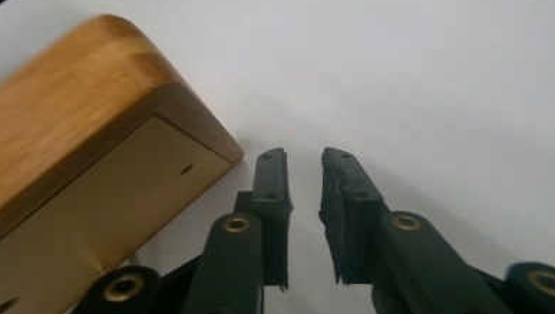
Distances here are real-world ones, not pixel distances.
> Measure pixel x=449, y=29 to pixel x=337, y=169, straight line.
About 136 mm.
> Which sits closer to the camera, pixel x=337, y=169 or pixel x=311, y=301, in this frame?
Pixel x=337, y=169.
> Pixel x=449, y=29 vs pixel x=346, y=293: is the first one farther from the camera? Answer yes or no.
Yes.
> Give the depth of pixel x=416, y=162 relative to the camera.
About 146 mm.
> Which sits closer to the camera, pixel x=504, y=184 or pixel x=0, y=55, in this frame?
Pixel x=504, y=184.
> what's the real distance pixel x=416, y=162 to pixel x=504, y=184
About 35 mm.
